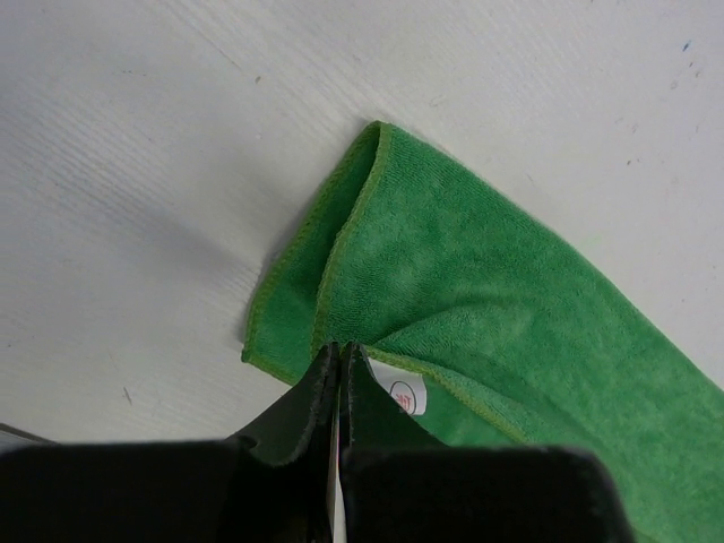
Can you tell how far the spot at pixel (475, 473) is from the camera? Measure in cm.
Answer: Maybe 3.2 cm.
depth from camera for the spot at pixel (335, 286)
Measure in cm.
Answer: Somewhere near 20.4 cm.
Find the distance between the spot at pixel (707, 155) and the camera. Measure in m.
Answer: 0.260 m from the camera.
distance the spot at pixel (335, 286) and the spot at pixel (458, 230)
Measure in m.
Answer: That's roughly 0.068 m.
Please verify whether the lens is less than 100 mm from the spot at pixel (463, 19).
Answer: No
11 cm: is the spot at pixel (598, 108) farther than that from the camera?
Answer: Yes
